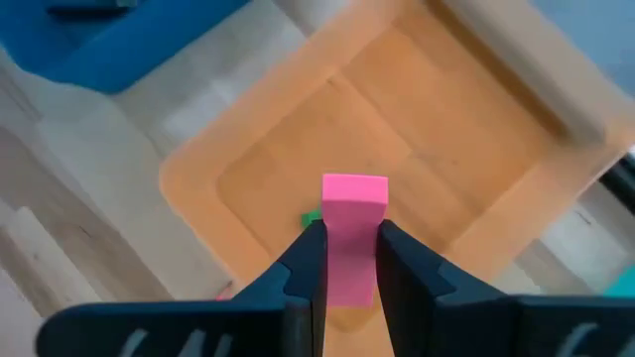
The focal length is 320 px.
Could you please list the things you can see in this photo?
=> I can see a pink block, dark gripper fingers, an orange-tan box, a small green object, part of a blue container and a wood-look surface.
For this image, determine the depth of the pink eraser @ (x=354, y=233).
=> About 10.3 cm.
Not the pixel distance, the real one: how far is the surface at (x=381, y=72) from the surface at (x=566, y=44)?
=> About 12.5 cm.
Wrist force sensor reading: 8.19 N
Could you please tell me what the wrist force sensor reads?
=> The wrist force sensor reads 8.19 N.
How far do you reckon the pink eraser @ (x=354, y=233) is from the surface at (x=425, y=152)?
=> About 17.9 cm.
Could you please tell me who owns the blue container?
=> I'm sorry, but I can't tell who owns it from a photo.
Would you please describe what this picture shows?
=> A dark two-fingered gripper holds a pink rectangular block above an open orange-tan box on a wood-look surface, with part of a blue container nearby.
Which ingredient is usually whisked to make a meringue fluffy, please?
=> Egg whites.
